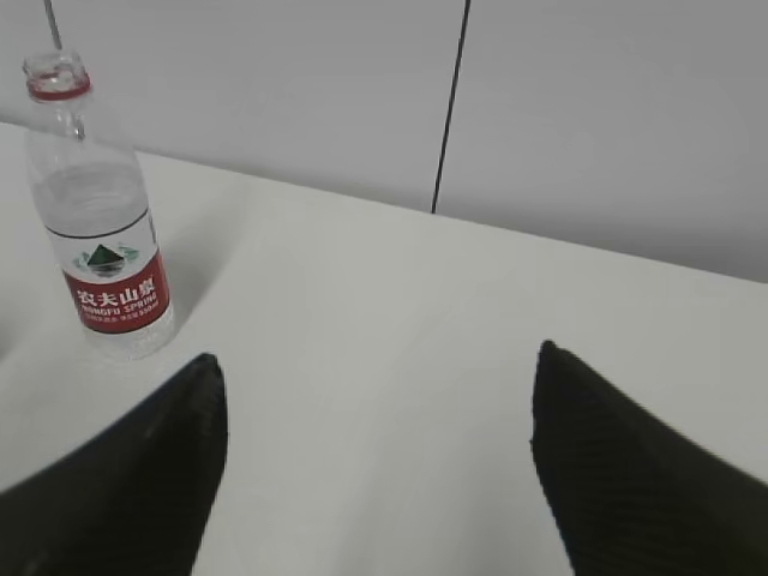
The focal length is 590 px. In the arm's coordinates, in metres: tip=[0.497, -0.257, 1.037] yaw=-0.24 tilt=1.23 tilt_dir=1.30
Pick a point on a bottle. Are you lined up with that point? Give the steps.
Bottle: pixel (107, 252)
Going straight down, the gripper lands: below the image
Error right in the image ≈ -0.150 m
Error up in the image ≈ 0.207 m
Image right, in the arm's axes = (cos(yaw), sin(yaw)) = (cos(-0.24), sin(-0.24)) = (0.971, -0.238)
Image up, in the arm's axes = (-sin(yaw), cos(yaw)) = (0.238, 0.971)
Move = error right × image right + error up × image up = -0.150 × (0.971, -0.238) + 0.207 × (0.238, 0.971) = (-0.096, 0.237) m
New position = tip + move = (0.497, -0.257) + (-0.096, 0.237) = (0.401, -0.020) m
Length of the move = √((-0.096)² + 0.237²) = 0.256 m
Lined up (within 0.02 m)? 0.256 ≥ 0.02, so no
